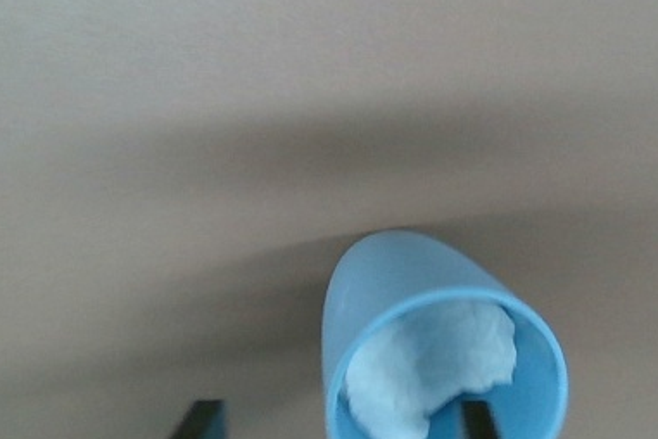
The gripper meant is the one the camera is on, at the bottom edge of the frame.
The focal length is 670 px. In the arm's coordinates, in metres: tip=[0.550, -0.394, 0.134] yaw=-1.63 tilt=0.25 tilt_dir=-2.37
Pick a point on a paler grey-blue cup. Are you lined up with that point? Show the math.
Paler grey-blue cup: at (398, 272)
Spot straight below the gripper: (299, 239)
Error right in the picture ≈ 0.031 m
Error up in the picture ≈ 0.009 m (measured in the arm's xy plane; from this camera angle, the point appears below the landing spot)
Picture right, in the arm's axes = (cos(yaw), sin(yaw)) = (cos(-1.63), sin(-1.63)) = (-0.059, -0.998)
Picture up, in the arm's axes = (-sin(yaw), cos(yaw)) = (0.998, -0.059)
Move = error right · picture right + error up · picture up = 0.031 · (-0.059, -0.998) + 0.009 · (0.998, -0.059) = (0.007, -0.031) m
Goal = tip + move = (0.550, -0.394) + (0.007, -0.031) = (0.557, -0.425) m
Distance to move = √(0.007² + (-0.031)²) = 0.032 m
Lined up (within 0.02 m)? 0.032 ≥ 0.02, so no
